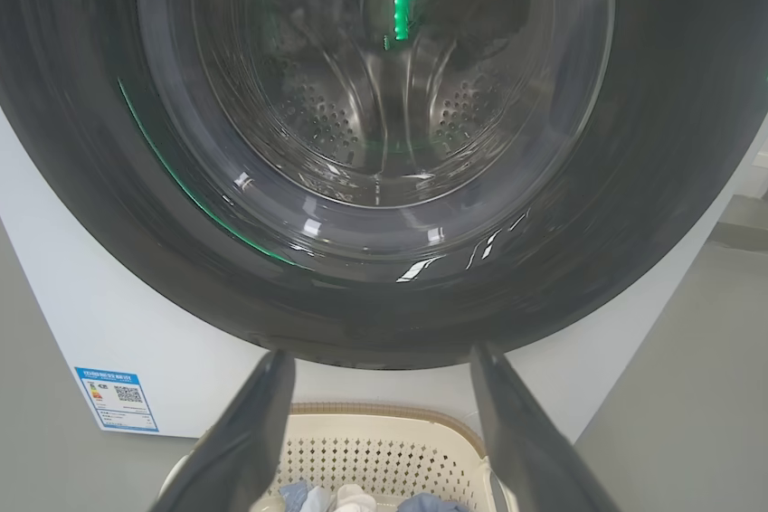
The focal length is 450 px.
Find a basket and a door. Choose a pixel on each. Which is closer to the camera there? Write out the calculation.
Basket: pixel (376, 415), depth: about 46.1 cm
Door: pixel (677, 144), depth: about 26.6 cm
Depths: 26.6 < 46.1
Closer: door
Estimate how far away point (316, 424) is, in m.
0.455
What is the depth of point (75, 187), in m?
0.297
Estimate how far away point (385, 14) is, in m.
0.295
